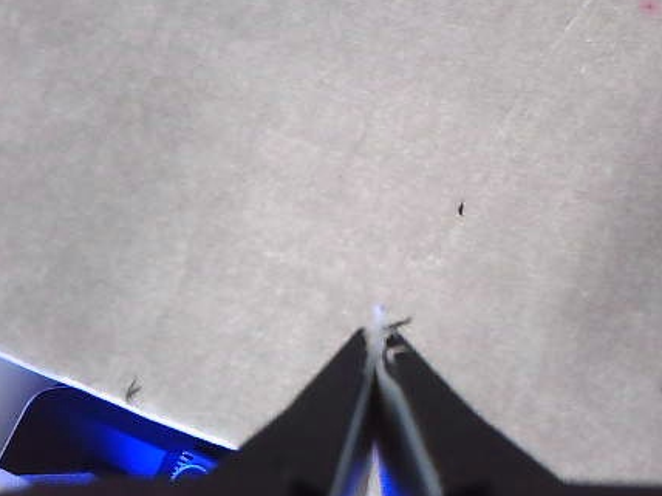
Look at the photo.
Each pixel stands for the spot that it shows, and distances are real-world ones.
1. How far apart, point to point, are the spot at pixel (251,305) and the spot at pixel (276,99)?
0.097 m or so.
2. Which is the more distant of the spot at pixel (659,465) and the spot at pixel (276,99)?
The spot at pixel (276,99).
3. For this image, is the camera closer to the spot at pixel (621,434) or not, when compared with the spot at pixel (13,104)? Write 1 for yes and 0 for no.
1
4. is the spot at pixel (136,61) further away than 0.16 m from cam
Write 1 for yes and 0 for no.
1
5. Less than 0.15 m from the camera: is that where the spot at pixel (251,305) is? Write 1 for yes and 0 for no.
0
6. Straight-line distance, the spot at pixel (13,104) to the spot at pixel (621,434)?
I get 0.314 m.
